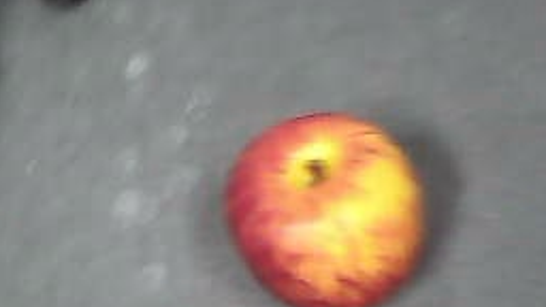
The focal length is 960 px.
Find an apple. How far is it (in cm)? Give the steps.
Position in the image: (325, 209)
Edges: (283, 123), (374, 304)
Span in pixels = sqrt((374 - 283)^2 + (304 - 123)^2) = 203 px
Actual span ≈ 7.9 cm
Distance from the camera = focal length * actual span / span in pixels = 960 * 7.9 / 203 = 37.4 cm
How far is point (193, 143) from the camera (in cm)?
48.2
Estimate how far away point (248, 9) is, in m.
0.517
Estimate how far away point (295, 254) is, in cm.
35.9
